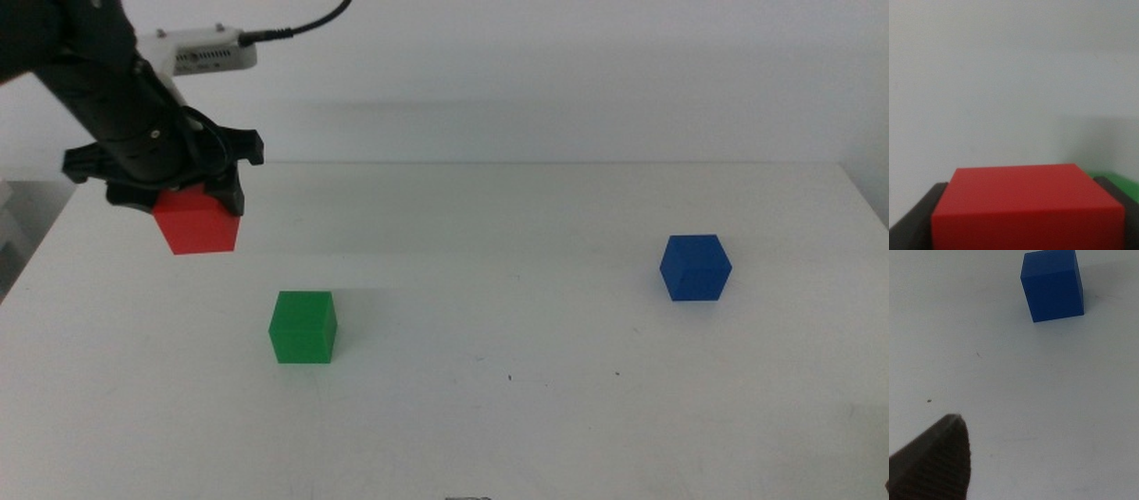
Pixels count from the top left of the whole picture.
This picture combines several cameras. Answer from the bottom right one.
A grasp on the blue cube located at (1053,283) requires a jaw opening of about 5.4cm.
